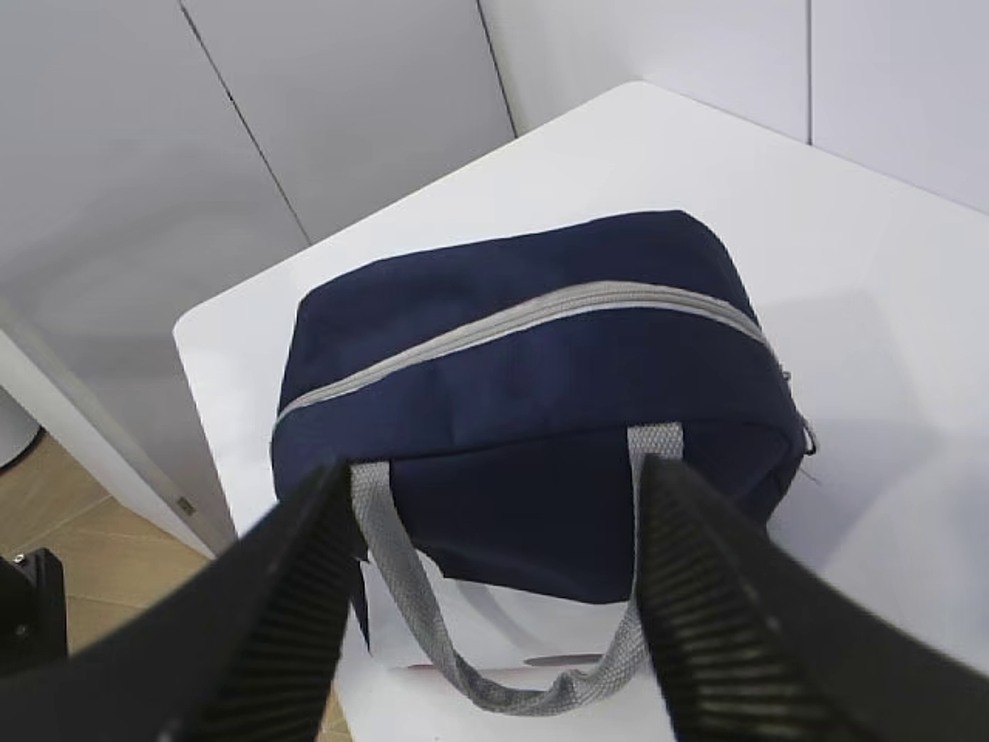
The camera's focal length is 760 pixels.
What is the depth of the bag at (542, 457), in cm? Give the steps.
Real size ≈ 19.9 cm
Opposite edges: (444, 249), (641, 664)
Size in pixels = sqrt((641 - 444)^2 + (664 - 249)^2) = 459 px
Depth = focal length * real size / size in pixels = 760 * 19.9 / 459 = 32.9 cm
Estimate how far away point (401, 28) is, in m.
1.178
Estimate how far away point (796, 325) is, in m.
0.554
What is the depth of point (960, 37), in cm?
53.4
